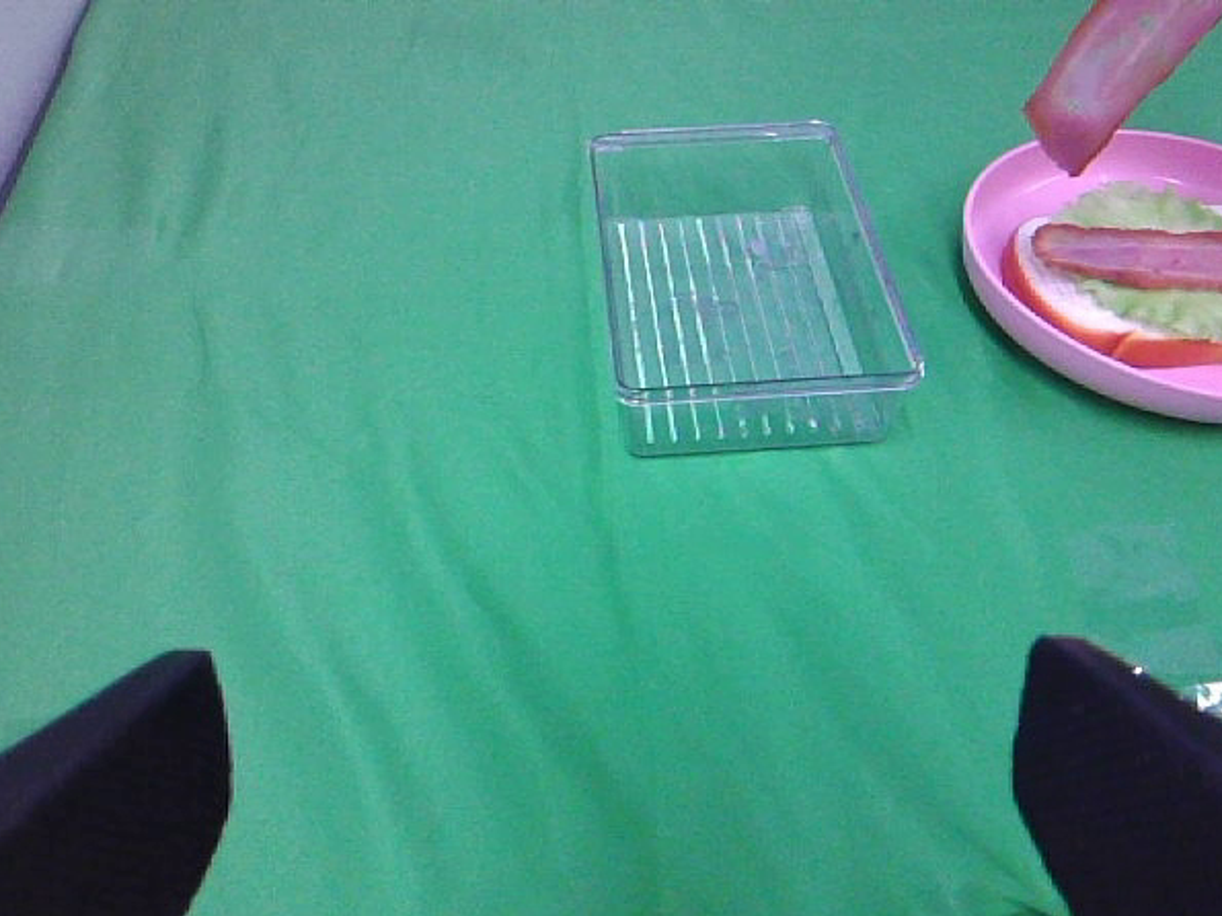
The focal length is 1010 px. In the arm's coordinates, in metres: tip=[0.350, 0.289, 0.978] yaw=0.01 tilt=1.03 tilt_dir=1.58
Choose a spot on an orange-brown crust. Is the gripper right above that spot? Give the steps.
Orange-brown crust: at (1147, 350)
Where the gripper would land: below the image
Error right in the image ~ 0.254 m
Error up in the image ~ 0.283 m
Image right, in the arm's axes = (cos(yaw), sin(yaw)) = (cos(0.01), sin(0.01)) = (1.000, 0.010)
Image up, in the arm's axes = (-sin(yaw), cos(yaw)) = (-0.010, 1.000)
Move = error right * image right + error up * image up = 0.254 * (1.000, 0.010) + 0.283 * (-0.010, 1.000) = (0.251, 0.286) m
Target = tip + move = (0.350, 0.289) + (0.251, 0.286) = (0.601, 0.575) m
Length of the move = sqrt(0.251**2 + 0.286**2) = 0.381 m
Lined up (within 0.02 m)? 0.381 >= 0.02, so no
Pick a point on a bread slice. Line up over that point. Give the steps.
Bread slice: at (1050, 292)
Where the gripper would land: below the image
Error right in the image ~ 0.215 m
Error up in the image ~ 0.317 m
Image right, in the arm's axes = (cos(yaw), sin(yaw)) = (cos(0.01), sin(0.01)) = (1.000, 0.010)
Image up, in the arm's axes = (-sin(yaw), cos(yaw)) = (-0.010, 1.000)
Move = error right * image right + error up * image up = 0.215 * (1.000, 0.010) + 0.317 * (-0.010, 1.000) = (0.212, 0.319) m
Target = tip + move = (0.350, 0.289) + (0.212, 0.319) = (0.562, 0.608) m
Length of the move = sqrt(0.212**2 + 0.319**2) = 0.383 m
Lined up before moving (within 0.02 m)? 0.383 >= 0.02, so no
